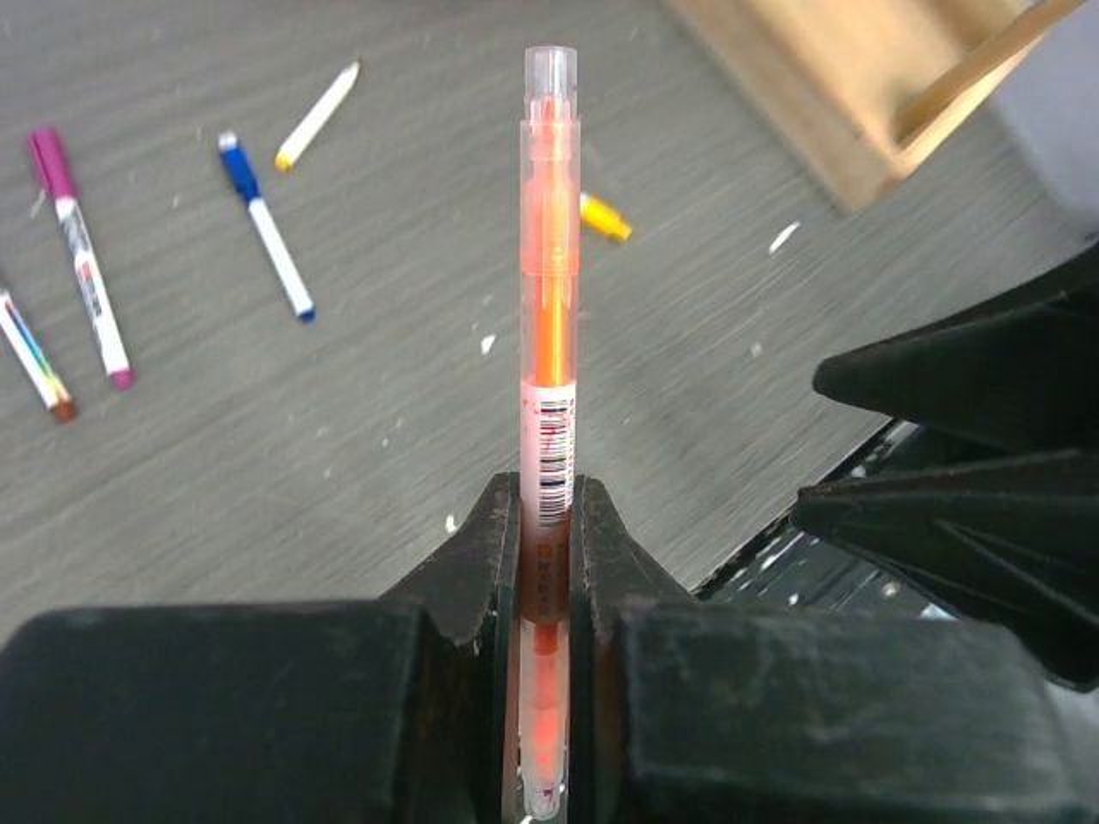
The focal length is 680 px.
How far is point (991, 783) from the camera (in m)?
0.03
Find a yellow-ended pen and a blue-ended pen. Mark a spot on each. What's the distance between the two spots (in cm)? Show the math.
Yellow-ended pen: at (596, 215), depth ≈ 42.4 cm
Blue-ended pen: at (234, 162), depth ≈ 36.0 cm
Offset across the image ≈ 20.0 cm
Depth offset = 42.4 - 36.0 = 6.4 cm
Total distance = √(offset across the image² + depth offset²) = √(20.0² + 6.4²) = 21.0 cm
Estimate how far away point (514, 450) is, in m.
0.39
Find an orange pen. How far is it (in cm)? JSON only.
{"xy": [552, 124], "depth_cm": 10.5}
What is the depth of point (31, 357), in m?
0.32
